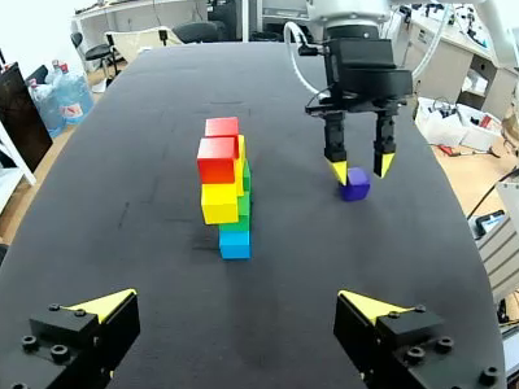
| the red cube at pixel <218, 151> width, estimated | 0.031 m. |
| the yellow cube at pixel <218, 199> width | 0.030 m. |
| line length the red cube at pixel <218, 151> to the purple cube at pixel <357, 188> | 0.193 m. |
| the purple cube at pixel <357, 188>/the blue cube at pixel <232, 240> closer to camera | The blue cube. |
